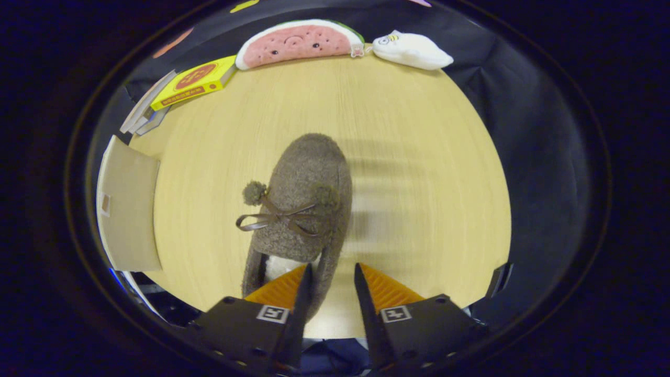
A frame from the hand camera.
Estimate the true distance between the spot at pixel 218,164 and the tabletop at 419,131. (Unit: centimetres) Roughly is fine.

~30 cm

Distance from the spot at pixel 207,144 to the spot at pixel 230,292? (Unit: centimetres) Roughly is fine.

26 cm or so.

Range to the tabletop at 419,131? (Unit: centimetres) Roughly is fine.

22 cm from the camera.

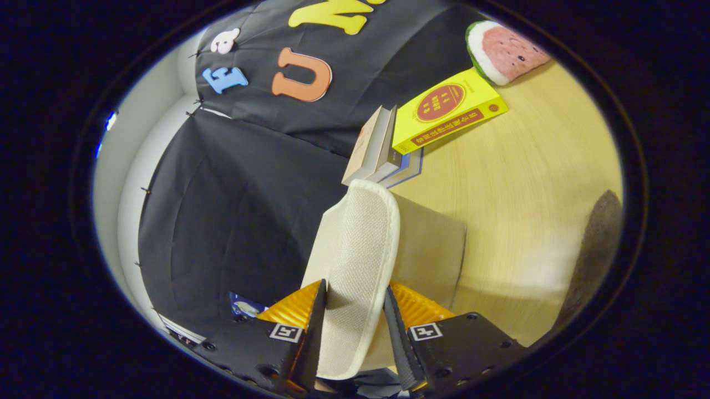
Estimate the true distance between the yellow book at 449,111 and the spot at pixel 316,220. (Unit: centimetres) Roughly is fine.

~96 cm

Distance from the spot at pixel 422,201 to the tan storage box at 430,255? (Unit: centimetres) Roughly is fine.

20 cm or so.

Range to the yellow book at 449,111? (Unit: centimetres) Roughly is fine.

25 cm from the camera.

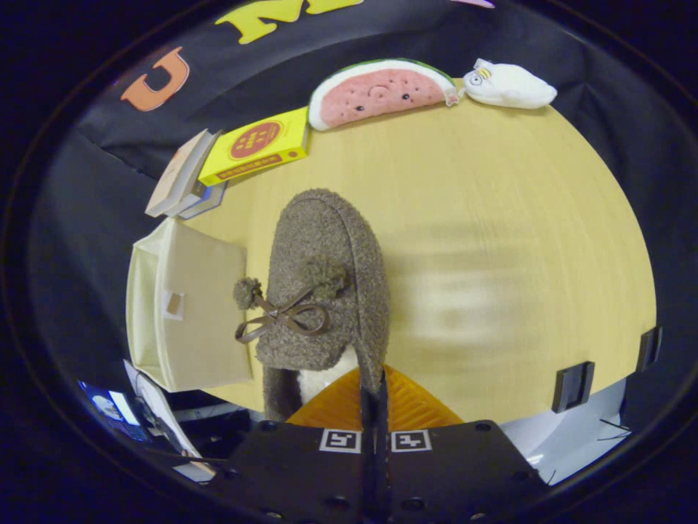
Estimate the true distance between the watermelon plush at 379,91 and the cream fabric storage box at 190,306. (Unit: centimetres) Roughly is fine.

~50 cm

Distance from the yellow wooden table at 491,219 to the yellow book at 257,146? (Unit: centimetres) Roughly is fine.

46 cm or so.

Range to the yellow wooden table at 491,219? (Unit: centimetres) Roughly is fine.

26 cm from the camera.

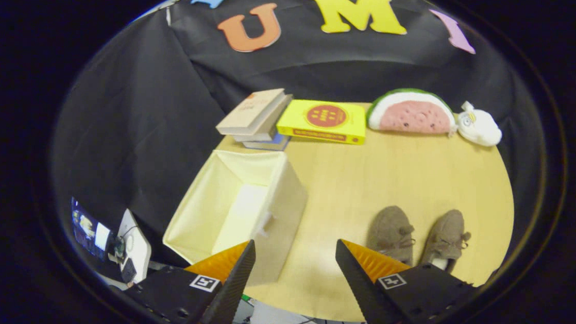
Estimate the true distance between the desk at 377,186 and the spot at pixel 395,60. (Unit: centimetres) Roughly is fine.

~61 cm

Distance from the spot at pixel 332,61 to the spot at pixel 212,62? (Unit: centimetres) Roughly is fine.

69 cm or so.

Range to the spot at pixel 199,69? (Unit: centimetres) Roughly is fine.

79 cm from the camera.

